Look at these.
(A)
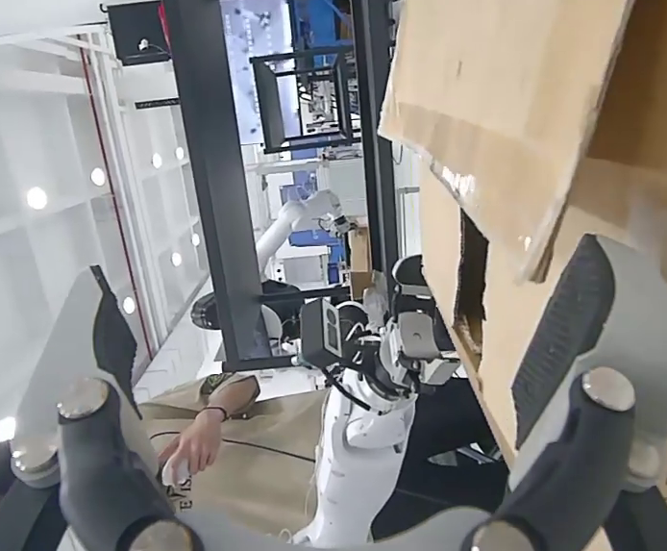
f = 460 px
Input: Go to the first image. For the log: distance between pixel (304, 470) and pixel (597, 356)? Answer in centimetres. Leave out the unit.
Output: 103.9
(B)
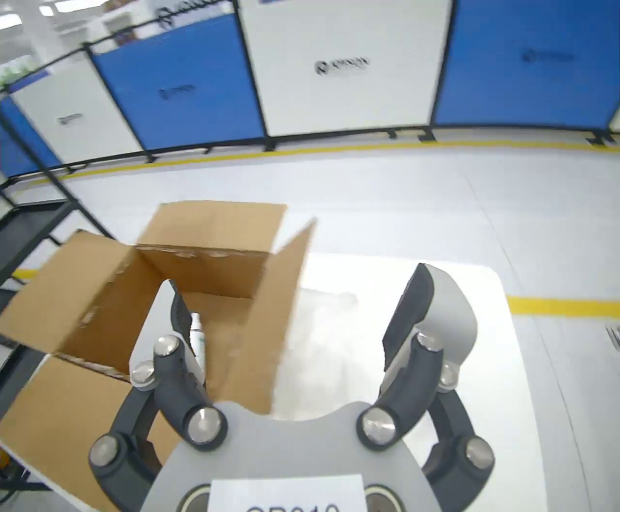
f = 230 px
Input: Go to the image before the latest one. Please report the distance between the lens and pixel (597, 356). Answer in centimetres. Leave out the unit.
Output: 7.2
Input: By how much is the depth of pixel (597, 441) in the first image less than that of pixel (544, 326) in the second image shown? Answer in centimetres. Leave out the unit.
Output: 81.0
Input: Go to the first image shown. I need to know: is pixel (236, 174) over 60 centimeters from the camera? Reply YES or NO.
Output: YES.
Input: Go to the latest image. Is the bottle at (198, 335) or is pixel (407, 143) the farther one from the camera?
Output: pixel (407, 143)
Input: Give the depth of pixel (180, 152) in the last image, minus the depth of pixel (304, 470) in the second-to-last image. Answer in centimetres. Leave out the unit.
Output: 143.7
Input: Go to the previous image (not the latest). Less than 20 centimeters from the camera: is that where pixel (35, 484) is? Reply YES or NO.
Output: YES.
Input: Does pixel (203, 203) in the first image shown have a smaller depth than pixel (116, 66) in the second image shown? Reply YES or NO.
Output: YES.
